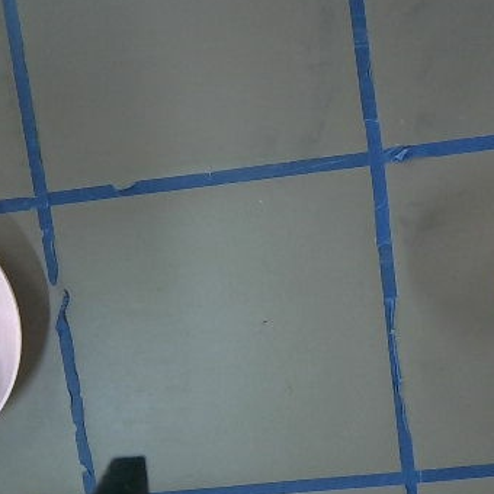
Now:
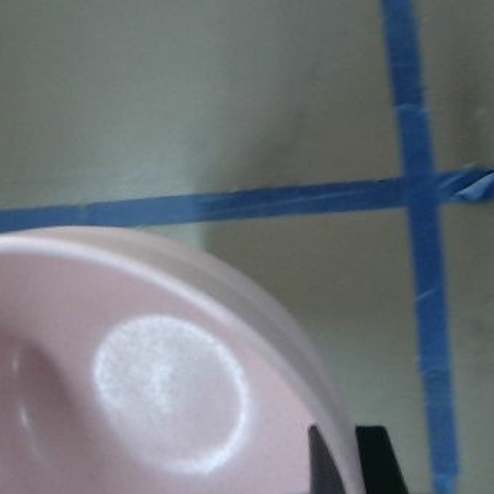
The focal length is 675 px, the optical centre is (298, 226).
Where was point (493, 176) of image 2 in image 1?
[407, 149]
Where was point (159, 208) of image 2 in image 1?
[250, 172]
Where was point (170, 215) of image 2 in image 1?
[256, 175]
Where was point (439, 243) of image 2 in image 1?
[385, 181]
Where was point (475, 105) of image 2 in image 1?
[398, 118]
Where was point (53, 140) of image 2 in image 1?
[195, 140]
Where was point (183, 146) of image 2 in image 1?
[264, 140]
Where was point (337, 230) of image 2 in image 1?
[338, 178]
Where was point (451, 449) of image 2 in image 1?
[394, 283]
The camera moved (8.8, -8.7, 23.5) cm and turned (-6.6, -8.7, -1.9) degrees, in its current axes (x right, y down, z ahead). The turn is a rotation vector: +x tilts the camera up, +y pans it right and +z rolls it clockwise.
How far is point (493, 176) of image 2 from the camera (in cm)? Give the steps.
Match in image 1: (407, 149)
Lens distortion: small
With the camera's turn undone = (407, 149) rotated by (6.6, 8.7, 1.9) degrees = (523, 70)
Disparity in y = 70 - 176 = -106 px
Pixels from centre = 70 - 226 = -156 px
Depth = (focal length * move down - pixels from centre * move ahead) / disparity = (675 * (-8.7) - (-156) * 23.5) / (-106) = (-5872.5 - (-3666)) / (-106) = -2206.5 / (-106) = 20.8 cm
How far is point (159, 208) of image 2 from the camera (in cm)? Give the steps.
Match in image 1: (250, 172)
Lens distortion: small
With the camera's turn undone = (250, 172) rotated by (6.6, 8.7, 1.9) degrees = (356, 93)
Disparity in x = 356 - 159 = 197 px
Pixels from centre = 356 - 298 = 58 px
Depth = (focal length * move right - pixels from centre * move ahead) / disparity = (675 * 8.8 - 58 * 23.5) / 197 = (5940 - 1363) / 197 = 4577 / 197 = 23.2 cm
